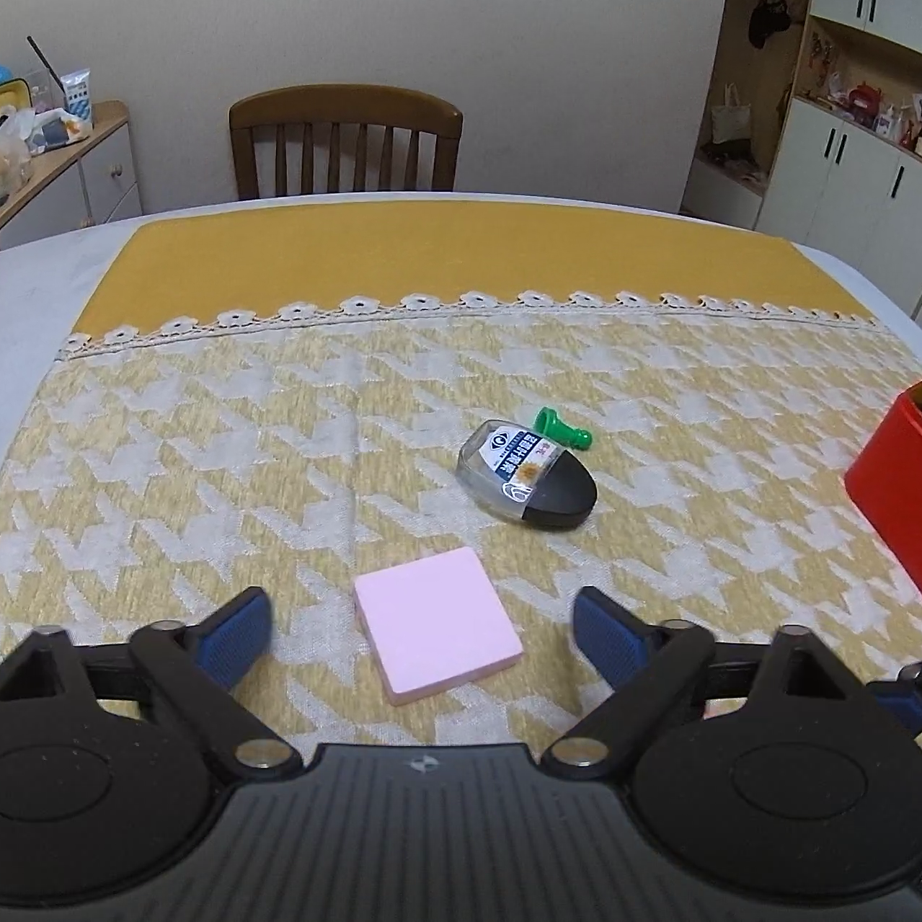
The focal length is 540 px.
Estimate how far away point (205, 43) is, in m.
0.708
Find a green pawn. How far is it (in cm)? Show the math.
Pixel: (564, 430)
Endpoints: (535, 416), (591, 444)
Size in pixels = √((591 - 535)² + (444 - 416)²) = 63 px
Physical size ≈ 2.7 cm
Depth = focal length × physical size / size in pixels = 540 × 2.7 / 63 = 23.1 cm
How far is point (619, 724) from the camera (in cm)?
6.4
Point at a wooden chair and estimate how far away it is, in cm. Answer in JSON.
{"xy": [347, 105], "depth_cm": 81.1}
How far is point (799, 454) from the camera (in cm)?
23.7
